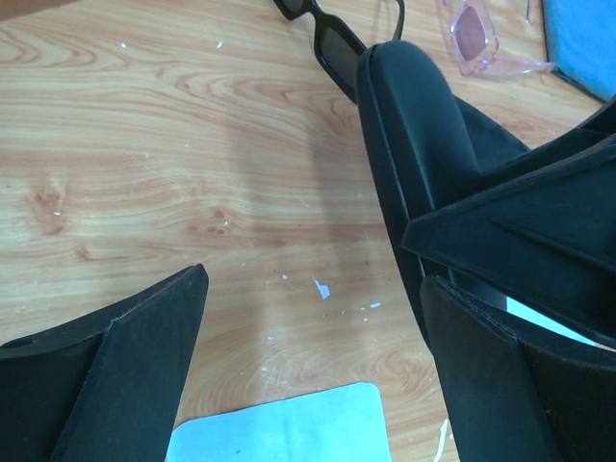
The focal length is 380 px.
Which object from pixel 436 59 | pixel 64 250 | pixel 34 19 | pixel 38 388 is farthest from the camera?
pixel 436 59

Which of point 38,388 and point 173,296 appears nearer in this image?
point 38,388

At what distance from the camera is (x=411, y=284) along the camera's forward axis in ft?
0.559

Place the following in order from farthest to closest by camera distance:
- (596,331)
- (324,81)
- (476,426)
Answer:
1. (324,81)
2. (596,331)
3. (476,426)

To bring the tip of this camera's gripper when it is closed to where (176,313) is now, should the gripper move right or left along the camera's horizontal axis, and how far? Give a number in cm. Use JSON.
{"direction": "left", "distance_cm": 4.3}

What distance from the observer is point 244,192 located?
0.251 m

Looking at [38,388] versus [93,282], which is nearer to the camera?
[38,388]

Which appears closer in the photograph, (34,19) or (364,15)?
(34,19)

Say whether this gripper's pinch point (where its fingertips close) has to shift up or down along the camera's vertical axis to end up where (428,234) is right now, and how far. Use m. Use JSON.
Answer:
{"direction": "up", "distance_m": 0.019}

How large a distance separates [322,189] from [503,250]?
0.157m

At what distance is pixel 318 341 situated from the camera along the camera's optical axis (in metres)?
0.245

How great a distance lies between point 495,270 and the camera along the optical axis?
0.465 ft

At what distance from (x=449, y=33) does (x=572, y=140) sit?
26.7 centimetres

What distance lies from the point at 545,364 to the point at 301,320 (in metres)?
0.185

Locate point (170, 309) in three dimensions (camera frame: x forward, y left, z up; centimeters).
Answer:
(11.5, 4.4, -2.3)

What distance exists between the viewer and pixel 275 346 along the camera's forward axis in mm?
233

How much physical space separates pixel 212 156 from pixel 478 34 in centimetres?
28.4

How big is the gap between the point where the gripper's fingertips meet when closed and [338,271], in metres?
0.117

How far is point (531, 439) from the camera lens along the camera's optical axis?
74 mm

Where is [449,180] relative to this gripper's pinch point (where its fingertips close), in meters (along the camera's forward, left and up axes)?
(0.009, -0.058, 0.041)

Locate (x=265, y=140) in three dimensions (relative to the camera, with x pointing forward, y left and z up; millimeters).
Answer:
(268, 35, 67)

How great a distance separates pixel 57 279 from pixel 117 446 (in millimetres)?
144

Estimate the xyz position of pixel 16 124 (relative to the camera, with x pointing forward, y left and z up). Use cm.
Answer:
(20.7, 16.5, 6.1)

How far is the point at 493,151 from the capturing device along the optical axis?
0.305 metres

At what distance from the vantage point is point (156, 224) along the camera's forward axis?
22.3 cm

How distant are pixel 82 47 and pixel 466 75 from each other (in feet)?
1.101

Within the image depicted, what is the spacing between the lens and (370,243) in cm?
28.1
